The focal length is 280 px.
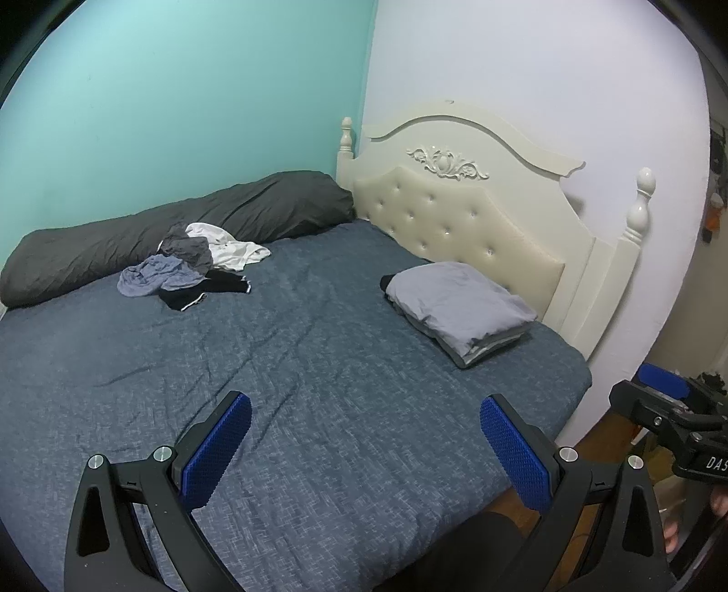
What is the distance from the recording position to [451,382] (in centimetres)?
57.6

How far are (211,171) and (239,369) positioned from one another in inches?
40.85

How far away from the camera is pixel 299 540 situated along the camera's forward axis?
29.4 centimetres

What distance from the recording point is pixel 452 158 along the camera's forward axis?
0.85 m

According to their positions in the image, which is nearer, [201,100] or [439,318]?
[439,318]

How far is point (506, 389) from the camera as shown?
0.55 meters

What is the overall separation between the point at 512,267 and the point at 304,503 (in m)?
0.84

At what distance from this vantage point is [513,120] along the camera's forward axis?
2.193ft

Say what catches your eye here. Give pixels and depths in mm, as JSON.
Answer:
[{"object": "cream tufted headboard", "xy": [478, 214], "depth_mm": 846}, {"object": "blue bedspread", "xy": [296, 364], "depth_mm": 607}, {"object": "long dark grey pillow", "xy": [144, 234], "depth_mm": 812}]

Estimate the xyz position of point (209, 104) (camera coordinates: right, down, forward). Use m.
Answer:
(-0.715, -0.959, 0.863)

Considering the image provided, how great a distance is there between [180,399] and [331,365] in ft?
1.12

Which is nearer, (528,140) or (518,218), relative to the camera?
(528,140)

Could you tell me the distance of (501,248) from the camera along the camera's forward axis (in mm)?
815

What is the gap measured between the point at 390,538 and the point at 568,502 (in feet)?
1.23

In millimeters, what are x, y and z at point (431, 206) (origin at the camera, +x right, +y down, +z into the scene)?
(246, -412, 1000)

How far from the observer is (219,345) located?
0.61m

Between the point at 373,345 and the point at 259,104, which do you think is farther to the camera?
the point at 259,104

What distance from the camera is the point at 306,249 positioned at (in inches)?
43.55
